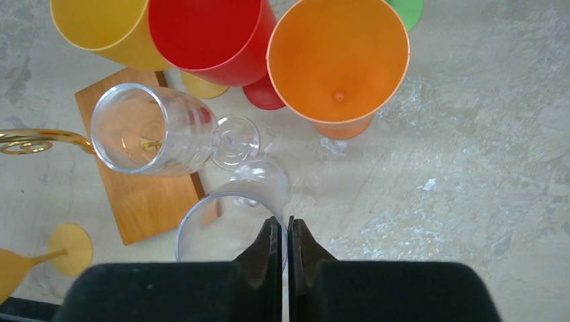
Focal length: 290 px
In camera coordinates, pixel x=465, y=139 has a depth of 31.0 cm.
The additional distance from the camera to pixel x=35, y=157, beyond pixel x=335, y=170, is 8.0 cm.
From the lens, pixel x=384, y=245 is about 32.6 cm away.
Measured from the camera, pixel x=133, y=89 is 18.4 cm away.
